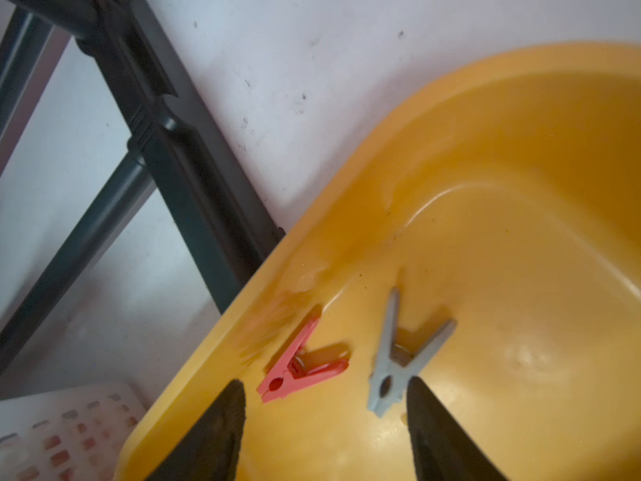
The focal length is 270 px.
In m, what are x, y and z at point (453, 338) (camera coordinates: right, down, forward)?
(0.061, 0.042, 0.122)

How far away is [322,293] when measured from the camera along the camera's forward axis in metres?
0.136

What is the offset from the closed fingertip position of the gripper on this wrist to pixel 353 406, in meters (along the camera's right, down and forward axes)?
(0.014, 0.032, 0.048)

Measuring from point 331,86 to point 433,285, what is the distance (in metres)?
0.110

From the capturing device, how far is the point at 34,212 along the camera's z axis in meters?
0.273

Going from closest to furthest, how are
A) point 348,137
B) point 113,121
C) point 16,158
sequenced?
point 348,137 < point 113,121 < point 16,158

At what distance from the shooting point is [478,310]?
4.58 inches

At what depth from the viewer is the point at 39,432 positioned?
0.543ft

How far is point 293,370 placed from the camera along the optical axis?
148 millimetres

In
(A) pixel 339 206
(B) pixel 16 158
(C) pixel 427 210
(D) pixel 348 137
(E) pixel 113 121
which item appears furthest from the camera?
(B) pixel 16 158

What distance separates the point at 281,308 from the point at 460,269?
8.2cm

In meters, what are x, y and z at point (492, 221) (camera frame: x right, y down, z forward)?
(0.073, -0.007, 0.112)

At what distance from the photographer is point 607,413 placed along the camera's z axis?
0.101 m

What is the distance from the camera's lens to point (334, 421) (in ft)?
0.487

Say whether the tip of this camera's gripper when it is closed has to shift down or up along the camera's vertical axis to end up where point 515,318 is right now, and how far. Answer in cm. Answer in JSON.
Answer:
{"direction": "up", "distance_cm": 2.0}

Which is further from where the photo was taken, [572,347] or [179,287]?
[179,287]

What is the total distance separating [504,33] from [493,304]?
0.356ft

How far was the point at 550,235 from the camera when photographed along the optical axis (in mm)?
103

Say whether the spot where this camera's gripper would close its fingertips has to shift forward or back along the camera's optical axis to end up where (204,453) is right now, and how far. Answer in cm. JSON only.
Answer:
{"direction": "back", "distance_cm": 3.4}

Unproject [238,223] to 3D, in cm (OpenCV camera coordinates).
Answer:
(-4.2, -0.8, 14.0)

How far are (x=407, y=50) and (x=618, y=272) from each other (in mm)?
122

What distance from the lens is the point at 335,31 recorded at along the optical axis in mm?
143

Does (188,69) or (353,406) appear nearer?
(353,406)

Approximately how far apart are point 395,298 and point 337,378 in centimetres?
5.5

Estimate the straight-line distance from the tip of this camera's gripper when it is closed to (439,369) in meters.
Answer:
0.061
